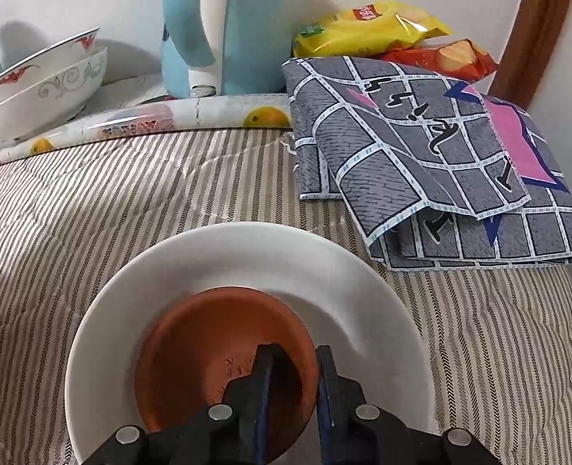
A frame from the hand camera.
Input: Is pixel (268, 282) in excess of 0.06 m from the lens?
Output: Yes.
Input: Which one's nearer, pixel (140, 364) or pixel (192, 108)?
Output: It looks like pixel (140, 364) is nearer.
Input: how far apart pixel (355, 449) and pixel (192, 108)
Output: roughly 0.26 m
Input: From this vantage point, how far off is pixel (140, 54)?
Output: It's about 0.36 m away.
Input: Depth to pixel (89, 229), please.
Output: The camera is 0.19 m from pixel (89, 229).
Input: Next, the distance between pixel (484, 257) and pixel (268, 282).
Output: Somewhere around 0.17 m.
